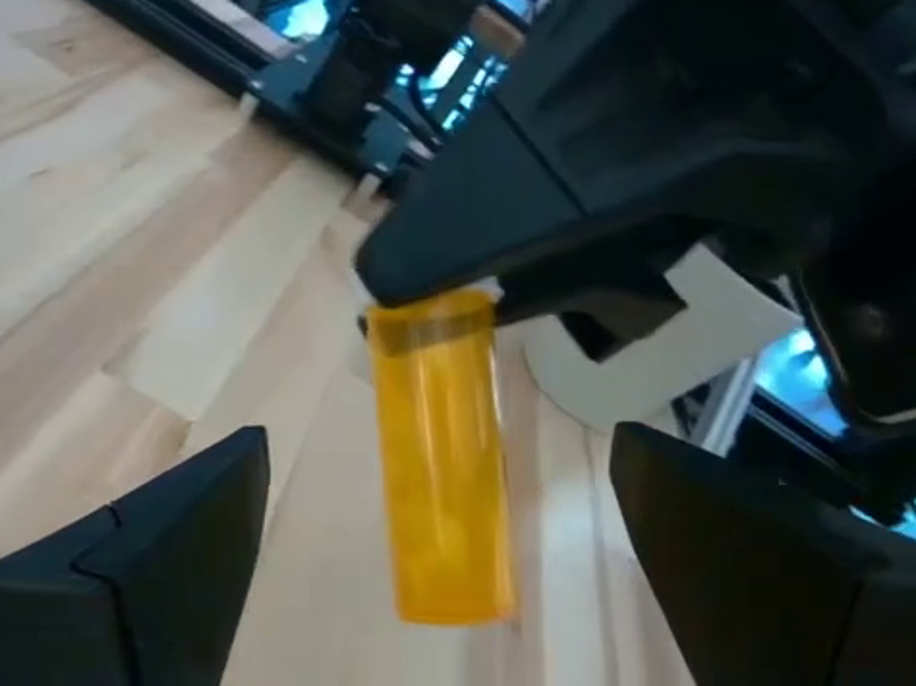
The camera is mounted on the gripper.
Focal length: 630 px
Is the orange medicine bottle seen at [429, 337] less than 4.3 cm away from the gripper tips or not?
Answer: yes
